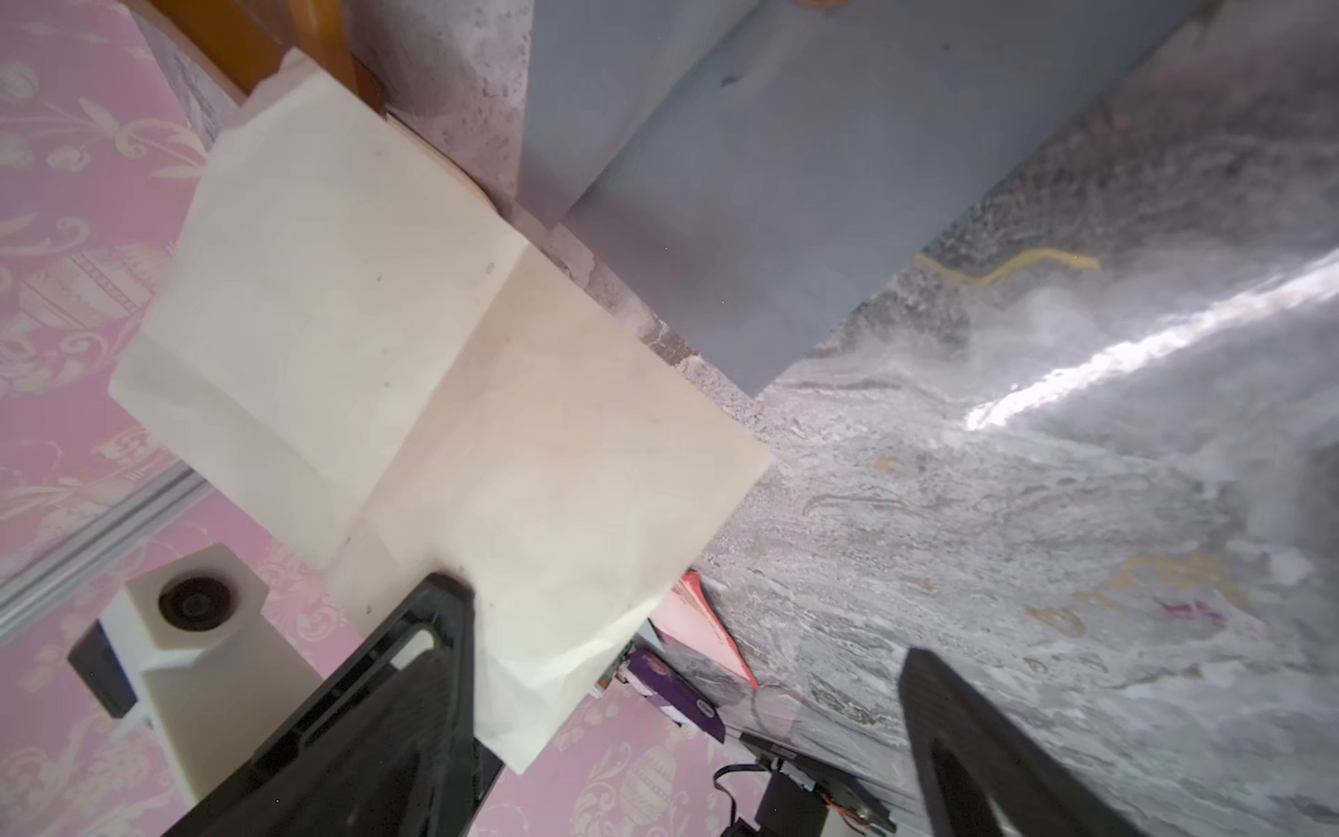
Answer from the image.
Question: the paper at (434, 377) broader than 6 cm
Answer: Yes

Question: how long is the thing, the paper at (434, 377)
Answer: 187 mm

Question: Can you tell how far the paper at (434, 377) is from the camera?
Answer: 148 mm

